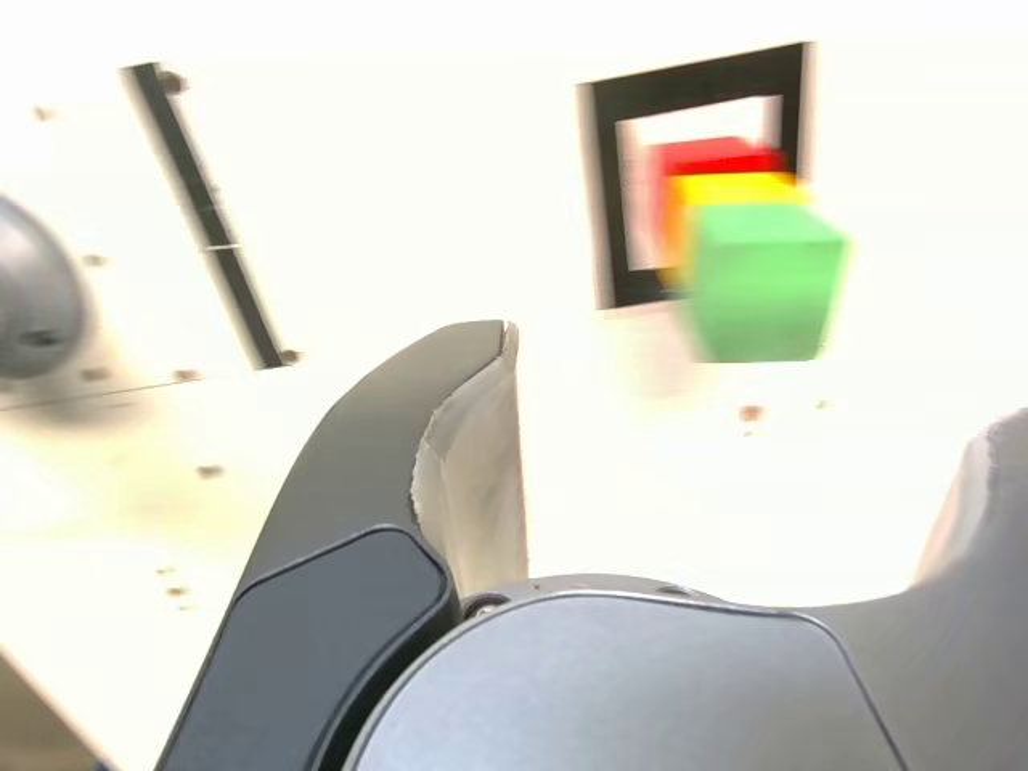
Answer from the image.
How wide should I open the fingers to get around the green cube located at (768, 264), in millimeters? approx. 41 mm
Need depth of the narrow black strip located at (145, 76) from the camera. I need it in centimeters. approx. 26.6 cm
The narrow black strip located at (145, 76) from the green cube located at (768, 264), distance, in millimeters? approx. 265 mm
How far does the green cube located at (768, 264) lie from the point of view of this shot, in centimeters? approx. 18.1 cm
